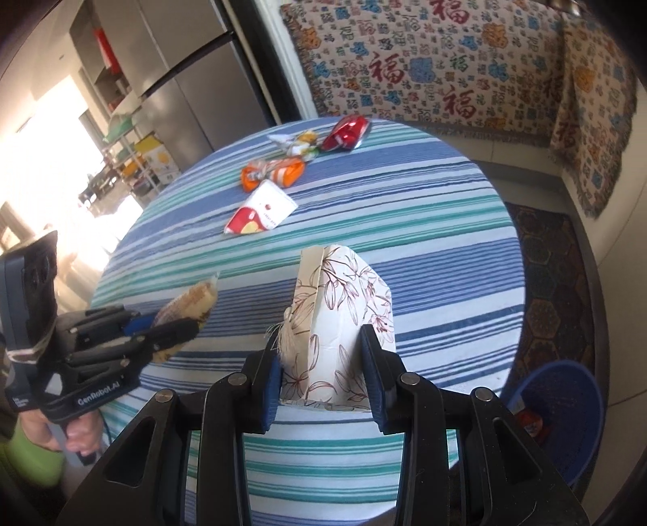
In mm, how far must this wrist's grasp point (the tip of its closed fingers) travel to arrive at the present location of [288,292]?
102

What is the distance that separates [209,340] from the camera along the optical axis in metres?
0.218

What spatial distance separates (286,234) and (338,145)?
163 millimetres

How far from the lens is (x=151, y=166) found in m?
1.439

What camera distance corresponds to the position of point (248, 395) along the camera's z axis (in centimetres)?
7.0

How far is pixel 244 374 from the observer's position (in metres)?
0.076

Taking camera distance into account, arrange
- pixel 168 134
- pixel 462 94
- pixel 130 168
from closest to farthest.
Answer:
pixel 462 94
pixel 168 134
pixel 130 168

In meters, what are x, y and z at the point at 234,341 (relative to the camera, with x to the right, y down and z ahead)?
(-0.079, 0.068, 0.210)

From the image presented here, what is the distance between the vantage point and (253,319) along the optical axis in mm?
219

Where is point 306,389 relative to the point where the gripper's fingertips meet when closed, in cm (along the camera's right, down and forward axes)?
(-0.7, 1.1, -4.2)

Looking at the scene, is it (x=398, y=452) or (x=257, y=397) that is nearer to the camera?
(x=257, y=397)

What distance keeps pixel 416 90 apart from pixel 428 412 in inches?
37.08

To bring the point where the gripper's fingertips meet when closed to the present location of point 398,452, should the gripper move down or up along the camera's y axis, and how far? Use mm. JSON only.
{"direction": "down", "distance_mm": 88}

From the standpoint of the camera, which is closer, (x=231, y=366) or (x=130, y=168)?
(x=231, y=366)

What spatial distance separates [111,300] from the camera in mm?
312

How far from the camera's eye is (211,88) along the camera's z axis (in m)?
0.825

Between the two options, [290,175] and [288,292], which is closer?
[288,292]

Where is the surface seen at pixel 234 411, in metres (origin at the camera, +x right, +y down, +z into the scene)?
(-0.025, 0.042, 0.060)

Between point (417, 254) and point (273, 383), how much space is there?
6.95 inches

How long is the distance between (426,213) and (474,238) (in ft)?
0.189

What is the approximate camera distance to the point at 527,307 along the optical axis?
53.9cm

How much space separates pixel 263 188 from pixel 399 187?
0.163 metres

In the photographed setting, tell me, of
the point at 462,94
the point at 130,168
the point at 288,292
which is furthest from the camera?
the point at 130,168

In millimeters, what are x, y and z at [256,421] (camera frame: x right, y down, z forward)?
(-19, 45, 61)

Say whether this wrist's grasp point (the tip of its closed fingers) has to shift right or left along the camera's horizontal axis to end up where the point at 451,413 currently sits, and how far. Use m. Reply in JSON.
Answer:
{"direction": "right", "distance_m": 0.039}

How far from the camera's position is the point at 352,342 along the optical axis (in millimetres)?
101

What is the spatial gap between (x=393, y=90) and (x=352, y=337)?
91.8 centimetres
